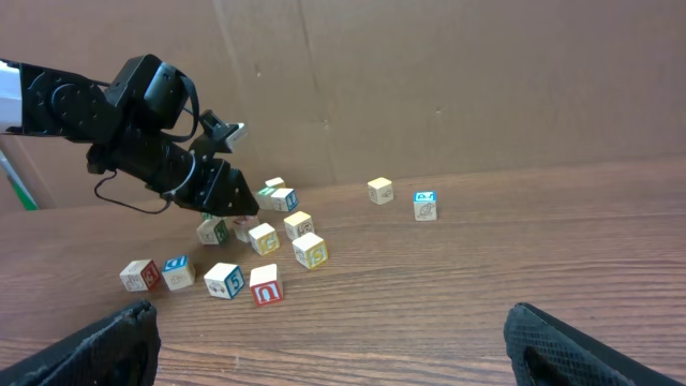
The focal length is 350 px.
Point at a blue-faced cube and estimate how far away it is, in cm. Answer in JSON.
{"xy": [424, 197], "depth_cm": 48.0}
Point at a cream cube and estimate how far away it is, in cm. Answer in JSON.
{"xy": [308, 246], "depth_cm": 42.5}
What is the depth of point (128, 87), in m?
0.351
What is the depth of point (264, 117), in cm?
63.4
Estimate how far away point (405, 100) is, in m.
0.570
